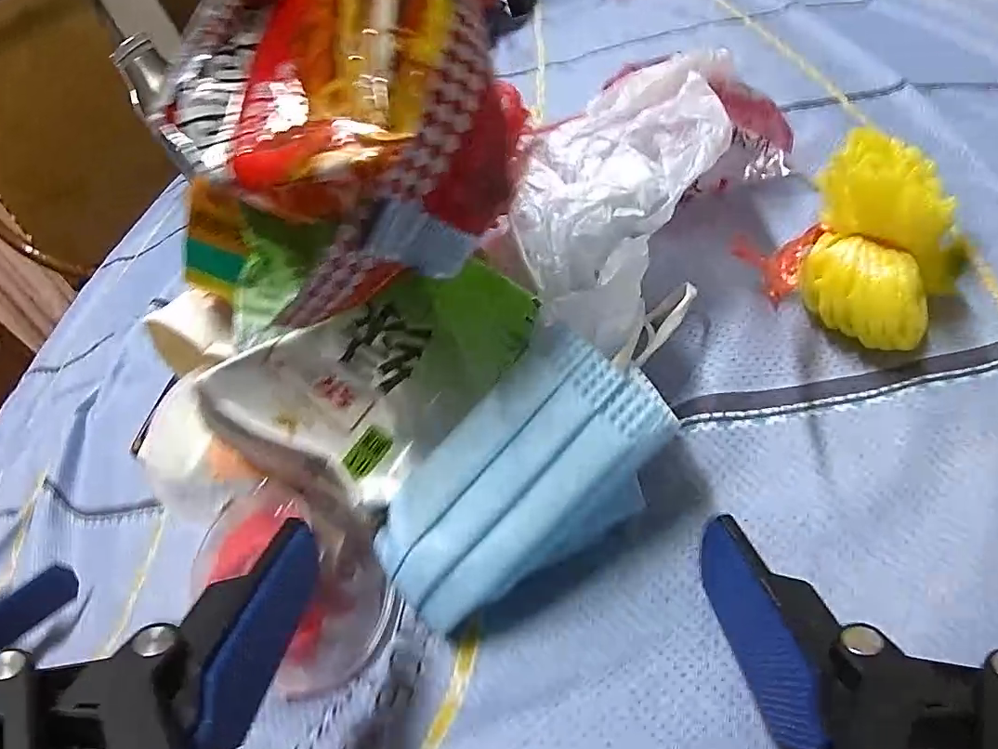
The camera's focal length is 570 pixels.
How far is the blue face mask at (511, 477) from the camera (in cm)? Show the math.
Physical size ≈ 3.8 cm
Edge pixels: (456, 428), (587, 545)
Size in pixels = √((587 - 456)² + (545 - 428)²) = 176 px
Depth = focal length × physical size / size in pixels = 570 × 3.8 / 176 = 12.3 cm
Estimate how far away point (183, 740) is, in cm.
5.4
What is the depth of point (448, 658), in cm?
12.3
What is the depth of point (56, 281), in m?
1.498
